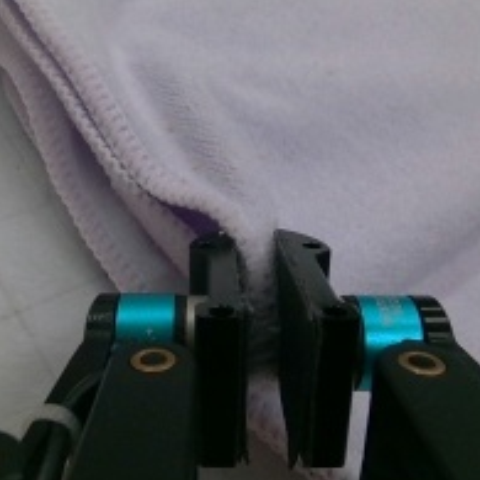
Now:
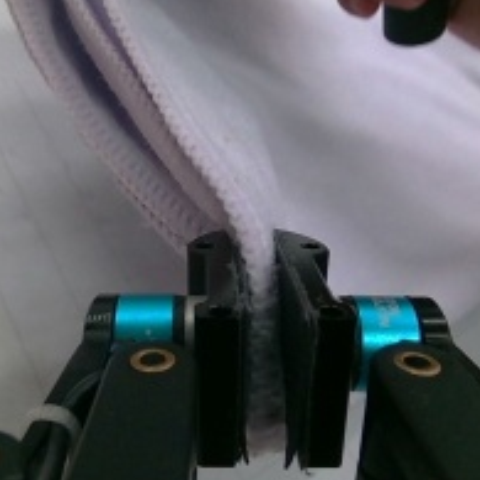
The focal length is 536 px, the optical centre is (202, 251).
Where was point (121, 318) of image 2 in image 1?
on the gripper
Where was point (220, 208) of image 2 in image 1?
moved
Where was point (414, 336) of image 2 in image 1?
on the gripper
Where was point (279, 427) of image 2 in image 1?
on the gripper
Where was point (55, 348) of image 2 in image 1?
out of view
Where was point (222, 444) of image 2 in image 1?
on the gripper
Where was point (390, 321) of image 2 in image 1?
on the gripper
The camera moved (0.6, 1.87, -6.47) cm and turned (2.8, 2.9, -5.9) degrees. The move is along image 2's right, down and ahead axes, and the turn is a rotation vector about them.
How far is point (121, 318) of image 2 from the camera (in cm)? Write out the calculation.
Match in image 1: it moves with the camera, so can't triangulate
Estimated depth ≈ 8.3 cm
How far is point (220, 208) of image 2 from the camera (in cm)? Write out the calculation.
Match in image 1: it moved, so can't triangulate
Estimated depth ≈ 9.7 cm
